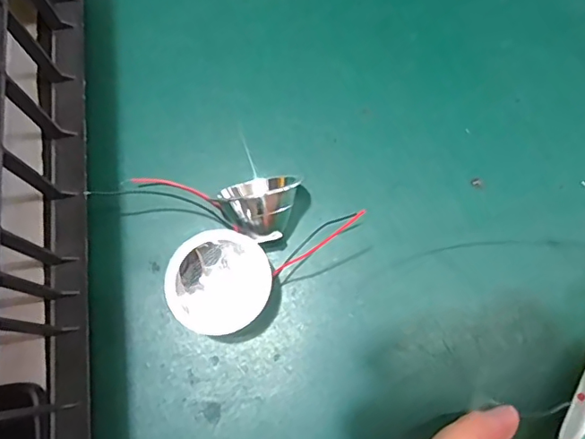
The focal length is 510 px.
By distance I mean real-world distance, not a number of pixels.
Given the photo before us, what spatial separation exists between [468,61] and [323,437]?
210mm

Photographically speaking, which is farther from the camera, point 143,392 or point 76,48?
point 76,48

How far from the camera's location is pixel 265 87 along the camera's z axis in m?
0.282

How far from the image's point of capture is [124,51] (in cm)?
28.4

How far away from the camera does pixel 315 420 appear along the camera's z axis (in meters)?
0.233

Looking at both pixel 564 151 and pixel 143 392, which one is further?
pixel 564 151

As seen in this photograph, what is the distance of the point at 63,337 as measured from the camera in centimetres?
23.9

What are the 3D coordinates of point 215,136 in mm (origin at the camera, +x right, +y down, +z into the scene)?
(-41, -44, 274)

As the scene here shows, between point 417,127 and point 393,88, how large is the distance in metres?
0.026

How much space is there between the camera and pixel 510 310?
0.244 m

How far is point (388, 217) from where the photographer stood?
0.845 feet

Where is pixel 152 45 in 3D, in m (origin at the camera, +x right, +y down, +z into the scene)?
(-0.078, -0.097, 0.287)

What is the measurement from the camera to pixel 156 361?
24.3 cm

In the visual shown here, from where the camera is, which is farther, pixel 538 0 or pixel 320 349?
pixel 538 0

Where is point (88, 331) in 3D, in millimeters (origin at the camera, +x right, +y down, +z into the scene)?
(-93, 51, 241)

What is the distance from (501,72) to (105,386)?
0.258 m

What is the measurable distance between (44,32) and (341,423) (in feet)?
0.818

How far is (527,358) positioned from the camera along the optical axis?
0.777ft

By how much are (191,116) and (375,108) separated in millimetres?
100

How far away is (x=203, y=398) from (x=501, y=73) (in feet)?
0.751

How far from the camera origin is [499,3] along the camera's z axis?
0.283 m
